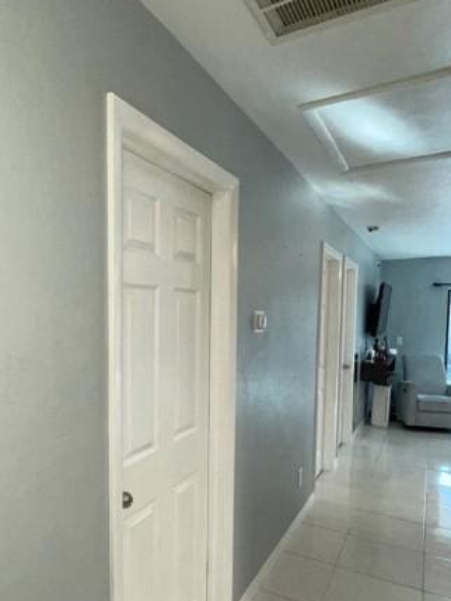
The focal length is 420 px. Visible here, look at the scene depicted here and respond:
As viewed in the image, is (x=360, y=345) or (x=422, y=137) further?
(x=360, y=345)

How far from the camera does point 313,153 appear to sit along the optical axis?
8.79 ft

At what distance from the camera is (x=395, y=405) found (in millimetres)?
6593

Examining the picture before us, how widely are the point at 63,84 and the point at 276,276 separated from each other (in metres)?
1.73

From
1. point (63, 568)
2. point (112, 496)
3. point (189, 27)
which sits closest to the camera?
point (63, 568)

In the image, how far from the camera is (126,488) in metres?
1.36

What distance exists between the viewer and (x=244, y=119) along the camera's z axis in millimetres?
2127

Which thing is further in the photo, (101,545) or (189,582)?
(189,582)

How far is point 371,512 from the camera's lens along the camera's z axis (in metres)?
3.43

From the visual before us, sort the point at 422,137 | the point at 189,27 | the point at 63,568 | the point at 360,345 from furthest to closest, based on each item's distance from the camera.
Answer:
the point at 360,345, the point at 422,137, the point at 189,27, the point at 63,568

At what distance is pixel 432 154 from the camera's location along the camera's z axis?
2.75m

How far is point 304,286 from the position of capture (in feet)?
10.4

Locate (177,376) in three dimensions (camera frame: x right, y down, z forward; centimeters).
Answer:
(-21, 32, 168)

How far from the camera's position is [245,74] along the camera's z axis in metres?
1.80

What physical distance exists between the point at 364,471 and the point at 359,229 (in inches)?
102

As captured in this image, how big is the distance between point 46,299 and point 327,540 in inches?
112

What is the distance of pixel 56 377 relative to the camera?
980mm

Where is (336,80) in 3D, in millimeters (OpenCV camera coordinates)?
(429, -878, 1871)

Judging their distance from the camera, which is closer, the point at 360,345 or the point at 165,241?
the point at 165,241

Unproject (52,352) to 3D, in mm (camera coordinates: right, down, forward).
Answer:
(-431, 131, 971)

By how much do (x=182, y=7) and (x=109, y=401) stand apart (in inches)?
48.8

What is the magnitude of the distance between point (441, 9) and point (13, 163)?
140 cm

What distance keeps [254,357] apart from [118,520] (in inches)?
48.6
